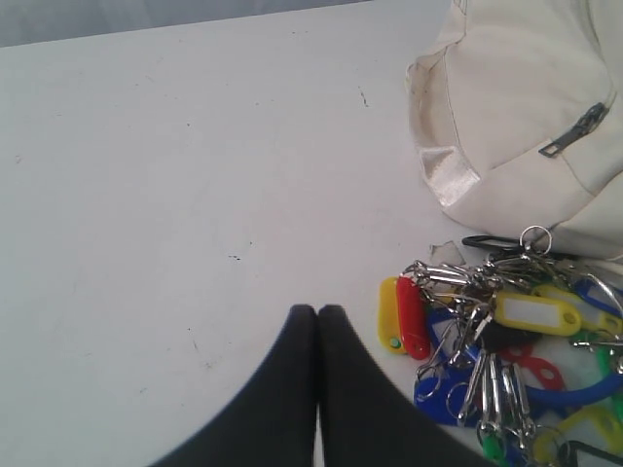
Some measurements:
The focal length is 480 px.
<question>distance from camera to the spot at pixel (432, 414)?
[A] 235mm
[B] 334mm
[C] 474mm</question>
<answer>[A] 235mm</answer>
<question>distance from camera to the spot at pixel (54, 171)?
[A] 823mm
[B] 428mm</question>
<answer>[B] 428mm</answer>
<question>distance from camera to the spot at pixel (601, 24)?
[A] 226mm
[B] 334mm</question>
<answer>[A] 226mm</answer>
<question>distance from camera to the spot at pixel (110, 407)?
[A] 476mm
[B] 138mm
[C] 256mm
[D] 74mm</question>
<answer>[C] 256mm</answer>
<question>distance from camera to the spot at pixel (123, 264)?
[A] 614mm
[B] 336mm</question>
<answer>[B] 336mm</answer>
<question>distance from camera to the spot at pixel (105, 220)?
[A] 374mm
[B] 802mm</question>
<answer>[A] 374mm</answer>
